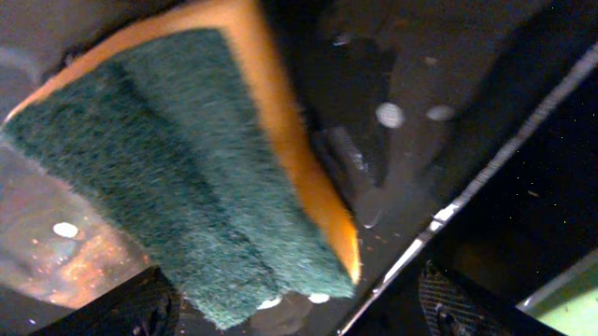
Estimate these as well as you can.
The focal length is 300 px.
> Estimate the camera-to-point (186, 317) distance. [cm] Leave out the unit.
14.8
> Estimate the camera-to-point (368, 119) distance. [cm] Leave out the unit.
9.3
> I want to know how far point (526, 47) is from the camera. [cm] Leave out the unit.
8.3
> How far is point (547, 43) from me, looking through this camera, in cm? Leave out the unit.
8.2
